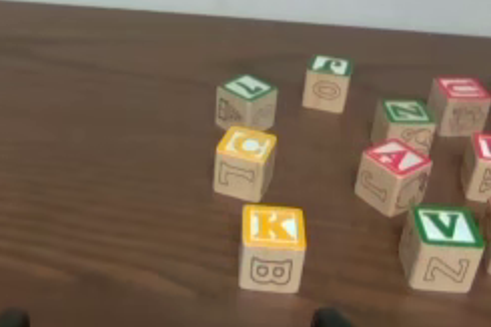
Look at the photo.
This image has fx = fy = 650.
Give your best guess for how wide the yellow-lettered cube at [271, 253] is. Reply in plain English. Width-wise, the yellow-lettered cube at [271, 253] comes in at 3.0 cm.
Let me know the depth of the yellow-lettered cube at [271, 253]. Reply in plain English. Measured from the camera, the yellow-lettered cube at [271, 253] is 31.0 cm away.
